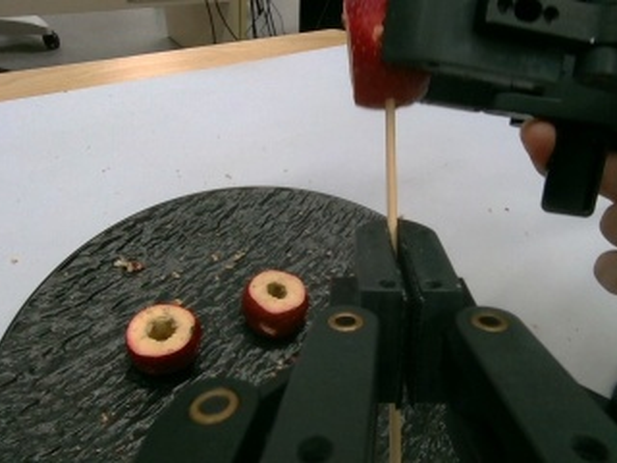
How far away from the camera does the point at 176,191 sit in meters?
0.285

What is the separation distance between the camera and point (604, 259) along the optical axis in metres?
0.132

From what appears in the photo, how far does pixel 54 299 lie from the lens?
193 mm

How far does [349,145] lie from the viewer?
351 millimetres

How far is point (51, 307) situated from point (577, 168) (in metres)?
0.215

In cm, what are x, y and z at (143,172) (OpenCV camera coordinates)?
(-11.1, -4.0, 29.6)

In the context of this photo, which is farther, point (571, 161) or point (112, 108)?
point (112, 108)

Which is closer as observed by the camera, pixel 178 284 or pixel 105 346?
pixel 105 346

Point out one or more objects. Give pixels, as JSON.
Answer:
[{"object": "thin wooden skewer", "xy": [388, 164]}]

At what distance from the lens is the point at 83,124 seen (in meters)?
0.329

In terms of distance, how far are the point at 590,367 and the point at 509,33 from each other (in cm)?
21.0

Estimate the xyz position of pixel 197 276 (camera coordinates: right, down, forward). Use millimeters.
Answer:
(-56, 23, 221)

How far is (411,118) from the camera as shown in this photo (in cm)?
40.2

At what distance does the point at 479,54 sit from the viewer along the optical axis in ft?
0.272

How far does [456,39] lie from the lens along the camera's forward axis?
82 mm

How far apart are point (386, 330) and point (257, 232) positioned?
6.91 inches

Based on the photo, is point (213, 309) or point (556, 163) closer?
point (556, 163)

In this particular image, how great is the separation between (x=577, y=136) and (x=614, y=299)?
181 mm
